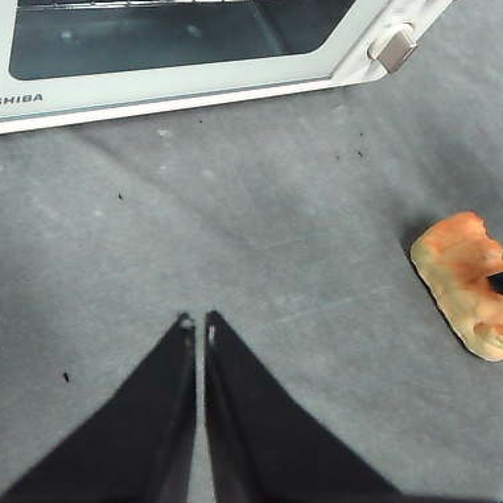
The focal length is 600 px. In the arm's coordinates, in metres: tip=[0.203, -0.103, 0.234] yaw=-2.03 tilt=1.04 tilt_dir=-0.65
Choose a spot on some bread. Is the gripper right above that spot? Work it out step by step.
Bread: pixel (475, 285)
Where the gripper would land: (69, 495)
Offset right in the picture ≈ 0.254 m
Offset up in the picture ≈ 0.134 m
Picture right, in the arm's axes = (cos(yaw), sin(yaw)) = (cos(-2.03), sin(-2.03)) = (-0.443, -0.896)
Picture up, in the arm's axes = (-sin(yaw), cos(yaw)) = (0.896, -0.443)
Move = offset right × picture right + offset up × picture up = 0.254 × (-0.443, -0.896) + 0.134 × (0.896, -0.443) = (0.008, -0.287) m
Goal = tip + move = (0.203, -0.103) + (0.008, -0.287) = (0.211, -0.390) m
Distance to move = √(0.008² + (-0.287)²) = 0.287 m
Lined up (within 0.02 m)? 0.287 ≥ 0.02, so no
